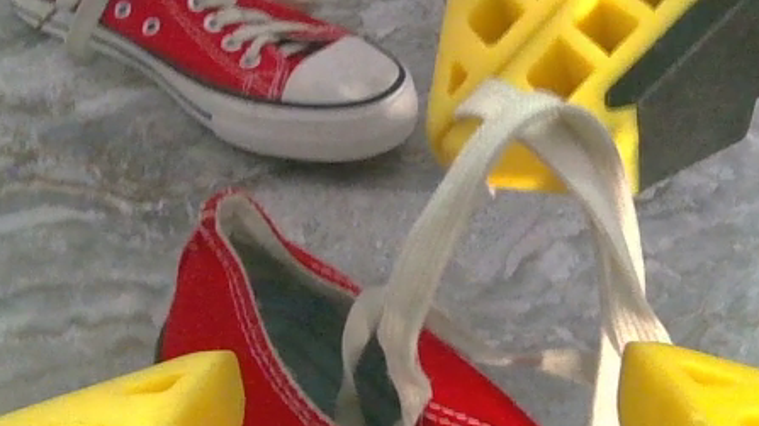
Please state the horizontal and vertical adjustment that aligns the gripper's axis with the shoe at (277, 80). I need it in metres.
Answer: 0.065 metres left; 0.035 metres down
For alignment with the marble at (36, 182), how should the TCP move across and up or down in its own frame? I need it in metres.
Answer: 0.166 metres left; 0.070 metres down
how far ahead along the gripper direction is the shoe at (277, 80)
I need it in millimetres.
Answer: ~208 millimetres
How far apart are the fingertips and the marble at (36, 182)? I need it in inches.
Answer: ~9.9 inches
